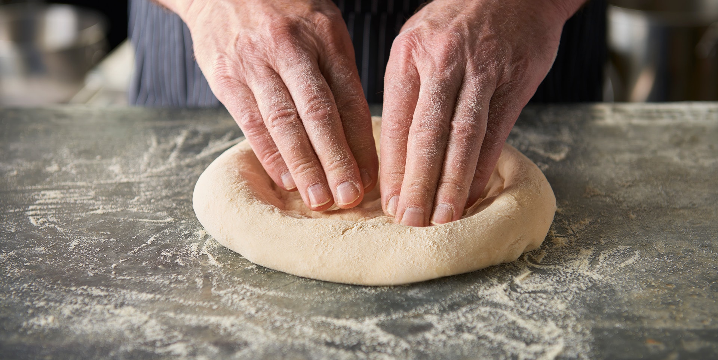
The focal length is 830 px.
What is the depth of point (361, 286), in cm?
46.3
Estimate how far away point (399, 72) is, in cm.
49.9
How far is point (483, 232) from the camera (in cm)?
46.9
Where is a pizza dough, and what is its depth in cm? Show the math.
Pixel: (368, 227)
Opposite edges: (198, 218), (546, 230)
Apparent size = √((546 - 198)² + (230 - 218)²) = 348 px
True size ≈ 20.0 cm
Depth = focal length × true size / apparent size = 830 × 20.0 / 348 = 47.7 cm
